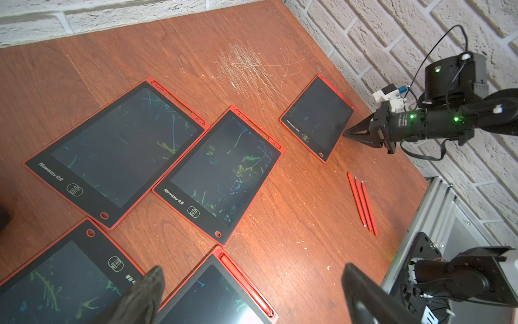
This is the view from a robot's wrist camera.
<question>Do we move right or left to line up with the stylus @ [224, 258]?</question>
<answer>Left.</answer>
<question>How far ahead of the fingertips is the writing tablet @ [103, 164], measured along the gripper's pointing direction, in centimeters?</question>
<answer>The writing tablet @ [103, 164]: 18.4 centimeters.</answer>
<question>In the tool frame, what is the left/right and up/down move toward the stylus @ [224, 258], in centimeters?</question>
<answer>You'd move 4.9 centimeters left and 16.2 centimeters down.</answer>
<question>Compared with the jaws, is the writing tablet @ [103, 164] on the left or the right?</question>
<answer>left</answer>
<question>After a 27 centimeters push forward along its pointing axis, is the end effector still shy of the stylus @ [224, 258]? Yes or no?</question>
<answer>no</answer>
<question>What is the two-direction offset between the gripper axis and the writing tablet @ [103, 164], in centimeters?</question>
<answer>Move 23.0 centimeters left and 3.4 centimeters down.</answer>
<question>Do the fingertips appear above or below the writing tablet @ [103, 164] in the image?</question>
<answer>The fingertips appear below the writing tablet @ [103, 164] in the image.</answer>
